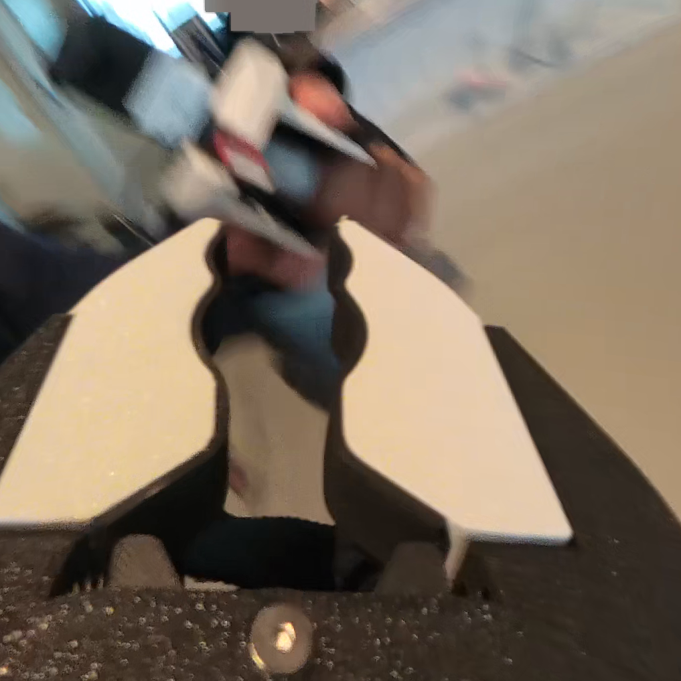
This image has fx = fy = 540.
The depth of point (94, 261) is 16.5 inches.
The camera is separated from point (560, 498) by 3.0 inches.
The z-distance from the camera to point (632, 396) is 8.2 inches.
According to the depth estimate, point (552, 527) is 2.8 inches from the camera.
